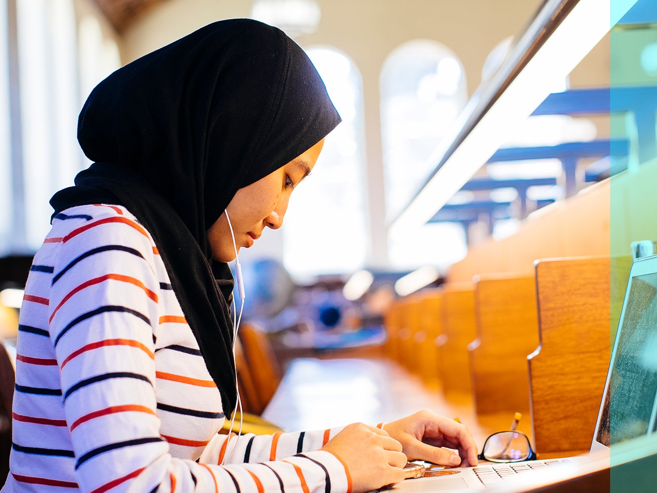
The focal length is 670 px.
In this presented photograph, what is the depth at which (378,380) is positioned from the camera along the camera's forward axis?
110 inches

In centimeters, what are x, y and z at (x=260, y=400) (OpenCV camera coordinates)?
(-24, 53, 230)

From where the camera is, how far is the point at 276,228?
1012 millimetres

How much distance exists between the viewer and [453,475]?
0.82m

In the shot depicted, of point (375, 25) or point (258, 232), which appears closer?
point (258, 232)

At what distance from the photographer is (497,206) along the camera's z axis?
12.8 ft

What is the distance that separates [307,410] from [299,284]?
7.61 m

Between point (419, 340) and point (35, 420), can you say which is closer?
point (35, 420)

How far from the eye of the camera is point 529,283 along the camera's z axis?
5.38ft

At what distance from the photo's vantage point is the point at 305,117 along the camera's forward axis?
0.92 meters

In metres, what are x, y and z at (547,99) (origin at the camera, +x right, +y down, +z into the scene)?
(0.51, -0.34, 1.55)

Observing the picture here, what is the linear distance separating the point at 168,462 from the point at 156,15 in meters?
12.1

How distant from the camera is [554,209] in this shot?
196cm

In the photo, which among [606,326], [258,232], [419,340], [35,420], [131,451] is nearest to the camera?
[131,451]

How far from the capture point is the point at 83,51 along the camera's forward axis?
10210 millimetres

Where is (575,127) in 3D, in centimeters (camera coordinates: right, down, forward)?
(376, -181, 1015)

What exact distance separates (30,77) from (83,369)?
8707mm

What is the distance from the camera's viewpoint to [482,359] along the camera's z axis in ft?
5.31

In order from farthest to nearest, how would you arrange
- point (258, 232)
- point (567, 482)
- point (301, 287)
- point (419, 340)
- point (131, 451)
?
point (301, 287) > point (419, 340) > point (258, 232) > point (131, 451) > point (567, 482)

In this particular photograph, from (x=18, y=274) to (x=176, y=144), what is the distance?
17.5 ft

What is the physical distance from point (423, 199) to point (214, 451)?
1.65 metres

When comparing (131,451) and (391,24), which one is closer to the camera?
(131,451)

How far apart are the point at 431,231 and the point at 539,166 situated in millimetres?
2075
